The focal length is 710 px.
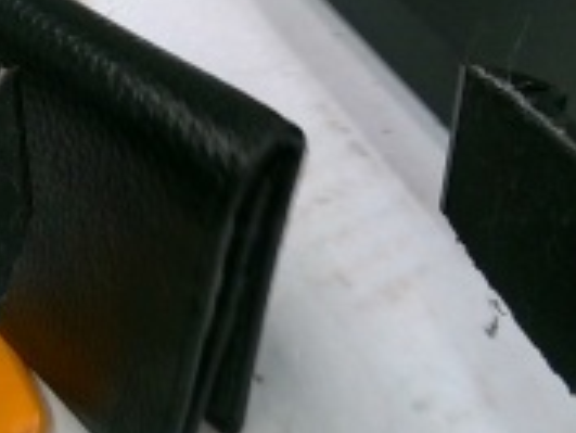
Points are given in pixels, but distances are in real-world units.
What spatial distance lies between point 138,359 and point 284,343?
50 mm

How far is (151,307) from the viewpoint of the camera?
5.13 inches

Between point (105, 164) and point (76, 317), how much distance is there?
0.048 metres

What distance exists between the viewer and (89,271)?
130 mm

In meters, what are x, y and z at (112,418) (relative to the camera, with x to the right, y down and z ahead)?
(-0.039, 0.044, 0.155)

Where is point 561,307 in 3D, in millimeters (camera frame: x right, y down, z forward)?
(31, 10, 90)

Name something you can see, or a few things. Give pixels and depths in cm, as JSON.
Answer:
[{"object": "wallet", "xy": [112, 125], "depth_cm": 11.0}]

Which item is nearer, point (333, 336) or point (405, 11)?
point (333, 336)

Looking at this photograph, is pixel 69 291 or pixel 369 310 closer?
pixel 69 291

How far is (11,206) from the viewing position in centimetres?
9.3

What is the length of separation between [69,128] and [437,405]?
110mm

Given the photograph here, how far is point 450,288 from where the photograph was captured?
0.635ft

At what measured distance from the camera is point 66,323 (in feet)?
0.495

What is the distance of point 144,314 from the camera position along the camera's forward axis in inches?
5.22

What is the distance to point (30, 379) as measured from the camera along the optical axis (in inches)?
6.62

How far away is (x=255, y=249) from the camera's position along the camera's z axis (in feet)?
0.406

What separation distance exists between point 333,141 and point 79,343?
0.106 metres

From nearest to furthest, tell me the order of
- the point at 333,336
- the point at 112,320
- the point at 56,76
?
the point at 56,76 < the point at 112,320 < the point at 333,336
